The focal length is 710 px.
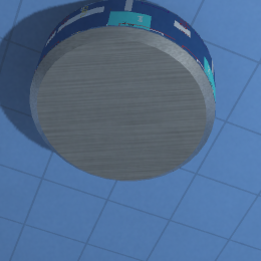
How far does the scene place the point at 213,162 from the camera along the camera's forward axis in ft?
1.246

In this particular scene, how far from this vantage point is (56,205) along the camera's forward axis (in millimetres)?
407

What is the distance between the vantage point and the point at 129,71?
310mm

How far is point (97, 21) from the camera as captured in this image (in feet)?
1.014

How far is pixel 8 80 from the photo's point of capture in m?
0.361
